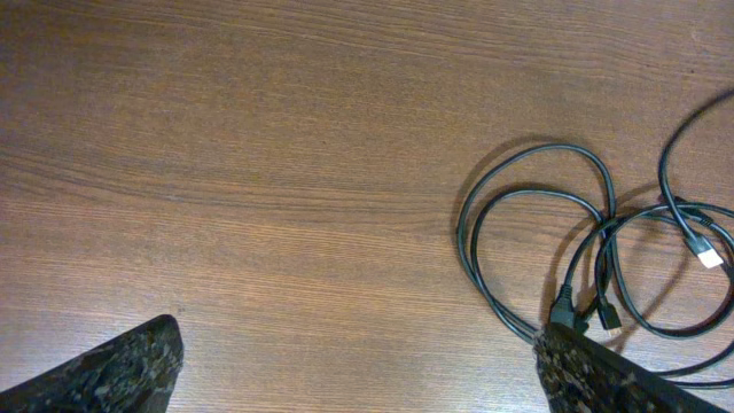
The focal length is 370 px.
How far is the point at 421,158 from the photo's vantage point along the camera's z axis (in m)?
0.35

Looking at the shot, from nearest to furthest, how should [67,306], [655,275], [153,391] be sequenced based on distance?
[153,391] < [67,306] < [655,275]

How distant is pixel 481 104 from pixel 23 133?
0.42 metres

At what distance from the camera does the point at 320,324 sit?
0.34 metres

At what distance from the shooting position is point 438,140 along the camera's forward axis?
0.35 metres

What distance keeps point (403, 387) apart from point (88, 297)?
11.63 inches

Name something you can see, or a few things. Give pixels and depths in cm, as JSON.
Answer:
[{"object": "silver-tipped plug", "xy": [709, 255], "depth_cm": 35.5}]

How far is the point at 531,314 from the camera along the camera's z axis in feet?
1.15

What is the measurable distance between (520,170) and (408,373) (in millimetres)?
218

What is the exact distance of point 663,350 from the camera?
355 millimetres

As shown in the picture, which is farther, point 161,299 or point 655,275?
point 655,275

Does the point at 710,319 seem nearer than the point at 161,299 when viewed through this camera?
No

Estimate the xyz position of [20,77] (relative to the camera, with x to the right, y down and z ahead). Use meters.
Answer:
(-0.319, -0.119, 0.339)

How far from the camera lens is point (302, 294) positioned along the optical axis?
13.42 inches

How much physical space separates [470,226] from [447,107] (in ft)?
0.38

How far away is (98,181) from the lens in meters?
0.34

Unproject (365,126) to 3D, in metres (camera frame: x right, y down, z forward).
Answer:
(-0.003, -0.076, 0.353)

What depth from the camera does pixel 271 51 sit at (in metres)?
0.35
